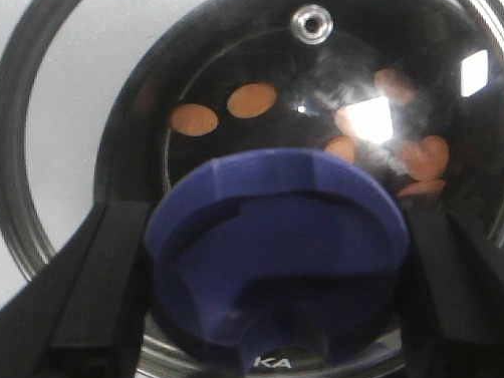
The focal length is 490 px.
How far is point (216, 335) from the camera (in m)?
0.102
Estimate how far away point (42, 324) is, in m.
0.073
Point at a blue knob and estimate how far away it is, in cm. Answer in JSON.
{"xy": [277, 246], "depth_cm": 9.9}
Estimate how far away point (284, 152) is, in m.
0.093
